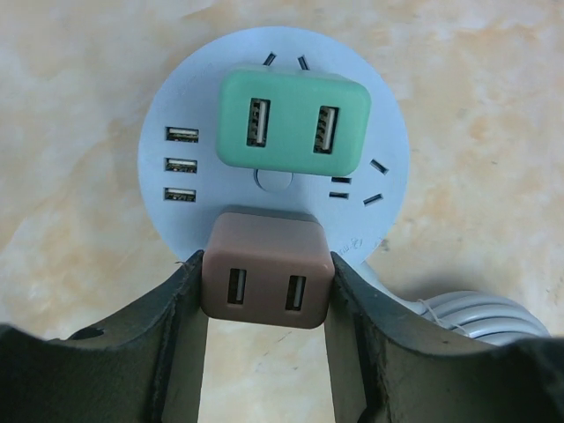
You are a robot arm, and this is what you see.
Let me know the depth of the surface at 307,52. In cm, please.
13.7 cm
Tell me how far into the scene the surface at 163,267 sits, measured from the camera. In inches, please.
7.2 in
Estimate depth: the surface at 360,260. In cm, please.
16.2 cm
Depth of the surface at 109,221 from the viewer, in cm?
17.3 cm
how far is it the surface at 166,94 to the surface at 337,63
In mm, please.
63 mm
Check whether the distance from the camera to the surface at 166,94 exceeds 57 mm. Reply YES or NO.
YES
